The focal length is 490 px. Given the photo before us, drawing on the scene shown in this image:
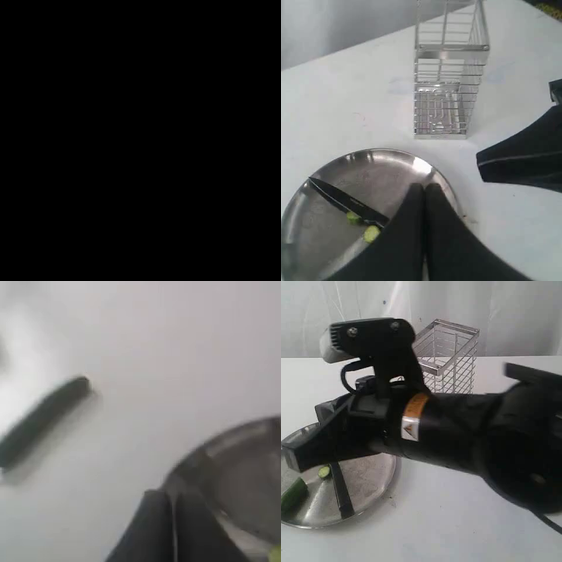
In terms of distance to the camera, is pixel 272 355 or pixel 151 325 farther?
pixel 151 325

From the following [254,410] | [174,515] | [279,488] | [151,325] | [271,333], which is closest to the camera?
[174,515]

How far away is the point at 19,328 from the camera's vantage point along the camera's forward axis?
0.74 meters

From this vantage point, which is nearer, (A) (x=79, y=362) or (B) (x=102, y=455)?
(B) (x=102, y=455)

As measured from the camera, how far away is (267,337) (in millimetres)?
558

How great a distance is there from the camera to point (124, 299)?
71.6cm

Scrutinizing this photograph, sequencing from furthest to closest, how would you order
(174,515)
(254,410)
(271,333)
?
(271,333) > (254,410) > (174,515)

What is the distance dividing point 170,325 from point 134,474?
24.4cm

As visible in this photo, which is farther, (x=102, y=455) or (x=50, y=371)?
(x=50, y=371)

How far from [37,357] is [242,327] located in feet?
0.92

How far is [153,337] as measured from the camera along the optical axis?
0.62 metres

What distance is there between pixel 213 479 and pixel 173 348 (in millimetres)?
216

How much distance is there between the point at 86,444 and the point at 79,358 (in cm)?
16.1

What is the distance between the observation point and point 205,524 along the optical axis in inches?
3.68

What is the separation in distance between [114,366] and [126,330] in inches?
2.90

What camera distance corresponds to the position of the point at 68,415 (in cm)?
56.1

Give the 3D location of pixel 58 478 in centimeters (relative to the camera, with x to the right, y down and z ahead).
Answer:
(-8.1, 5.7, 49.6)

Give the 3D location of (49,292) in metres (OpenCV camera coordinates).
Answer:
(-0.148, -0.212, 0.801)

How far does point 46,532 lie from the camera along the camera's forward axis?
454 mm

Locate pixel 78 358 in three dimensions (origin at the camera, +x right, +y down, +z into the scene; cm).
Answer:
(-8.1, -8.2, 63.8)

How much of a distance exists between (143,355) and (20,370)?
17.2cm

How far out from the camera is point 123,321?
26.48 inches

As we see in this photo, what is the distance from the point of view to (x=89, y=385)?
1.936 feet
